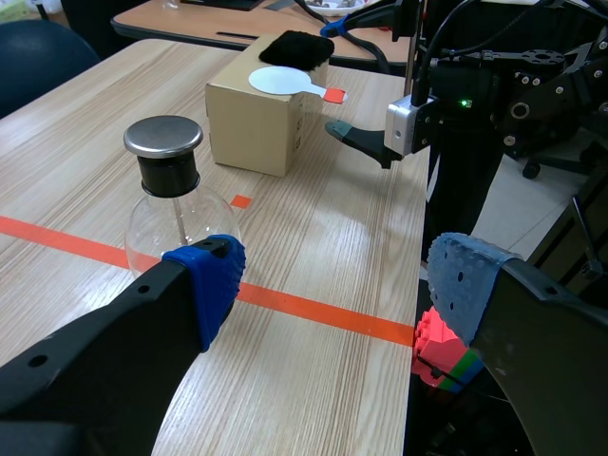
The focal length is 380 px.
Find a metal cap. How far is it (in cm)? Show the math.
Position in the image: (161, 137)
Edges: (123, 137), (202, 137)
Size in the image = 202 - 123 = 79 px
Physical size ≈ 4.8 cm
Distance from the camera = focal length · physical size / size in the image = 380 · 4.8 / 79 = 23.1 cm
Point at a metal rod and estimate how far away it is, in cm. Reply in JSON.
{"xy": [176, 203], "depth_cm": 26.2}
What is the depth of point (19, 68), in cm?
57.2
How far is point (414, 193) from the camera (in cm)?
45.4
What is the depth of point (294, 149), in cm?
47.4
